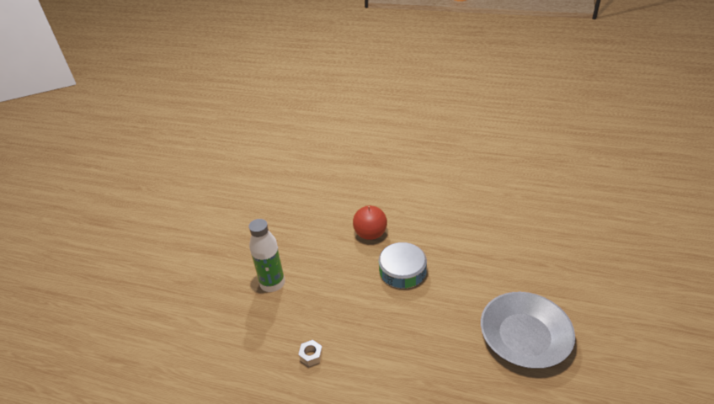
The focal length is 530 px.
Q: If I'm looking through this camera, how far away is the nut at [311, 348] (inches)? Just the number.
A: 32.8
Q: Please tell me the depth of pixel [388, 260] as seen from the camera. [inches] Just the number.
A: 36.5
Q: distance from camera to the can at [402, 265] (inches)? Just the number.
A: 36.0
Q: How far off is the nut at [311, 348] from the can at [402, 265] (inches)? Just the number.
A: 8.3
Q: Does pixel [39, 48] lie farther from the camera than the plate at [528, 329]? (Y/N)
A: Y.
